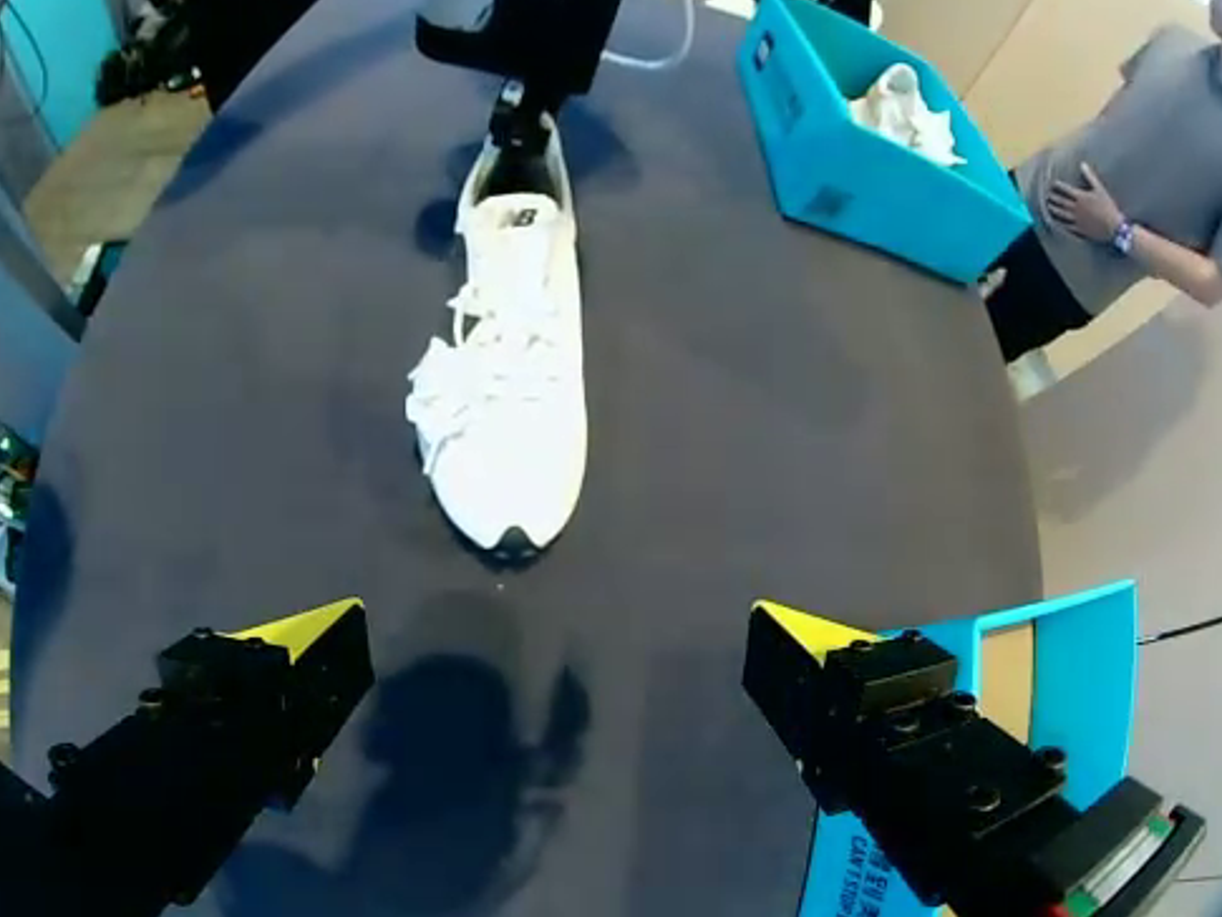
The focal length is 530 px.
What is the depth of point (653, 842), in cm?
26.2
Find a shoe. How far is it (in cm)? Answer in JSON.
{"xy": [500, 396], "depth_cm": 30.4}
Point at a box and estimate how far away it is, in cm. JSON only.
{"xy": [840, 177], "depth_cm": 42.8}
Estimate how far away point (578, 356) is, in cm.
32.9
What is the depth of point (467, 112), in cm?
48.2
